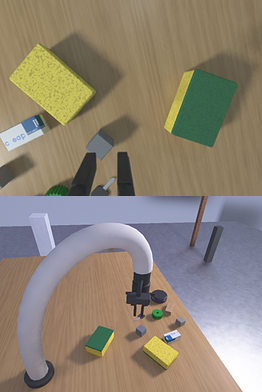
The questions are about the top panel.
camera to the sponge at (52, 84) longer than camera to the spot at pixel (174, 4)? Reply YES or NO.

NO.

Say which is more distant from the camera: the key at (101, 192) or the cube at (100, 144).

The key, it's more distant.

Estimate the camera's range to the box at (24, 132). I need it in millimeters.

The depth is 220 mm.

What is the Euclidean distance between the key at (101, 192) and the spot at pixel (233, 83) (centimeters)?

About 28.9 cm, straight-line.

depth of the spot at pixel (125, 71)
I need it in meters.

Roughly 0.253 m.

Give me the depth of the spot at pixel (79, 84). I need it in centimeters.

I'd estimate 21.3 cm.

